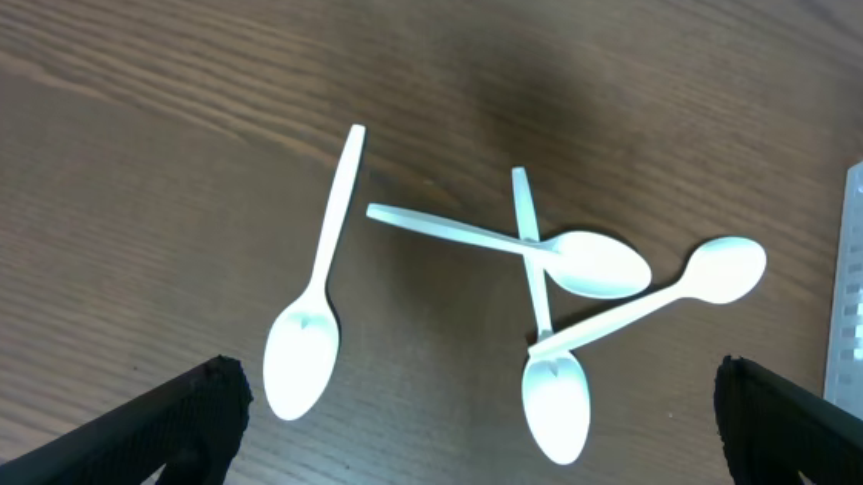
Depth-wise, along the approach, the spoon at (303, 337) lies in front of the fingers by 13.7 centimetres.
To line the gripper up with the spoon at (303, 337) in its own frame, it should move 9.1 centimetres left and 10.6 centimetres down.
